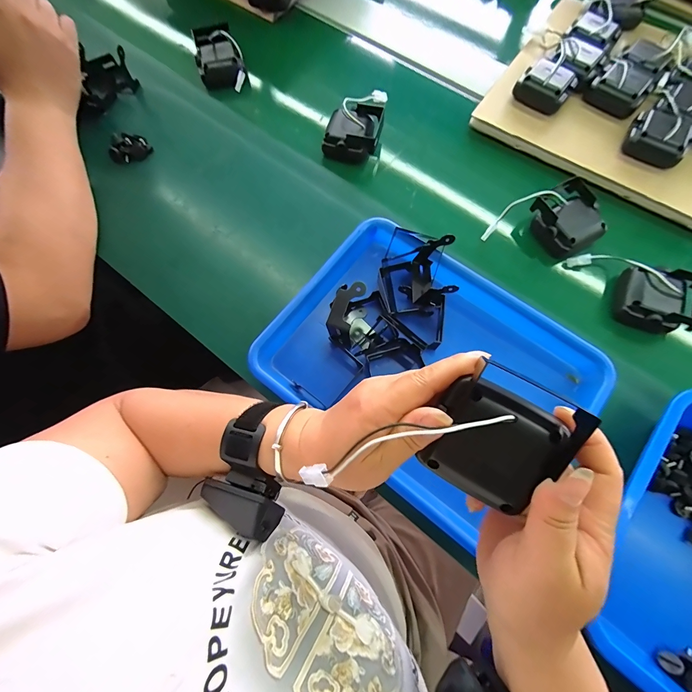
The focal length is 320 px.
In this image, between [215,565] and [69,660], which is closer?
[69,660]

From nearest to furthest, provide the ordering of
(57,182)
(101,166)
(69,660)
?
1. (69,660)
2. (57,182)
3. (101,166)

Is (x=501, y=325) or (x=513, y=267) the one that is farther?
(x=513, y=267)

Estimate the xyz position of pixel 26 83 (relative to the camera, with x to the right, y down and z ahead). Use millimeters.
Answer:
(-368, -303, 369)

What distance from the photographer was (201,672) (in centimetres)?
16.5

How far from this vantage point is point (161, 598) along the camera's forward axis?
0.177 metres

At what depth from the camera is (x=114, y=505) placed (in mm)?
210

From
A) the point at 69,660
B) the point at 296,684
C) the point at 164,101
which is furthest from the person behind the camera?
the point at 164,101

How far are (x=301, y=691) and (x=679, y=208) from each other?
0.642 meters

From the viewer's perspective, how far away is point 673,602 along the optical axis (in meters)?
0.304

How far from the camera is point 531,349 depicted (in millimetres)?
384

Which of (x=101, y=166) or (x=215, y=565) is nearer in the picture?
(x=215, y=565)

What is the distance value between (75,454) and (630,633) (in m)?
0.494

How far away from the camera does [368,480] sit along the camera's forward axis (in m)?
0.203

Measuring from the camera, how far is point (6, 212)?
0.350 meters

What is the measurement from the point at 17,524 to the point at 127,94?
62.2 cm

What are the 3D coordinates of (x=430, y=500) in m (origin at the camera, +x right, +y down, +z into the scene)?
(0.065, 0.119, 0.247)

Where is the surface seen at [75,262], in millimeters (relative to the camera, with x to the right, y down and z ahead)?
(-315, -97, 373)

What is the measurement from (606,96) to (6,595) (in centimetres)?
76.5

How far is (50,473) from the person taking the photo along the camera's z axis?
0.653 feet

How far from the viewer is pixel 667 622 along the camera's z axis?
299mm

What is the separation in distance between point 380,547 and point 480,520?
0.844 ft

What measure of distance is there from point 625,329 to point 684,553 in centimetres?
24.3
